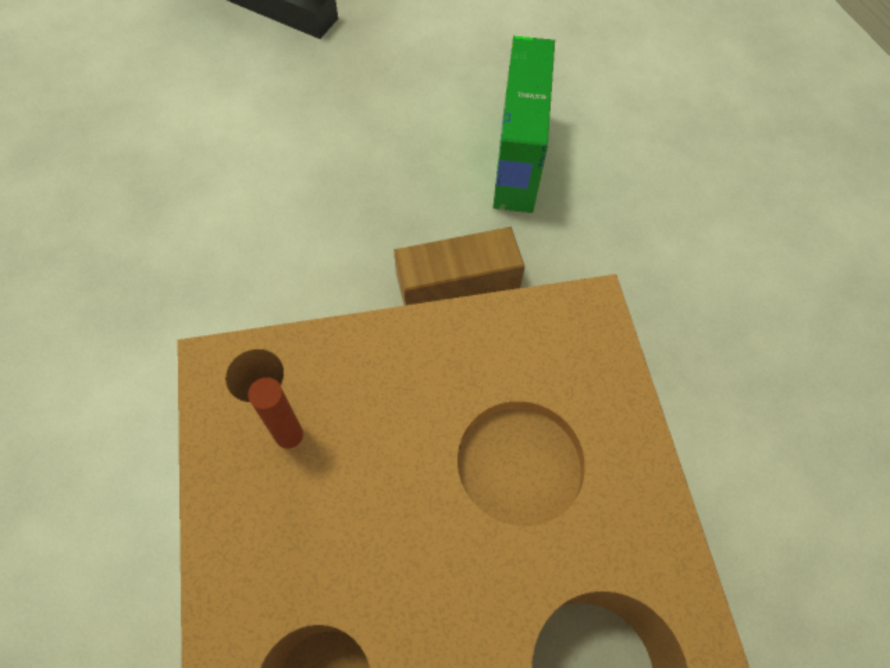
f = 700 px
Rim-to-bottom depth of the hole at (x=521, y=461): 0.3 inches
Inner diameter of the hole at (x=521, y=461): 1.8 inches
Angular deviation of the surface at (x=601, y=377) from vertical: 90 deg
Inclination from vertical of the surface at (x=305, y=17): 1 deg
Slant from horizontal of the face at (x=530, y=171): 90 deg
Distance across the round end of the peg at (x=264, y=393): 0.4 inches
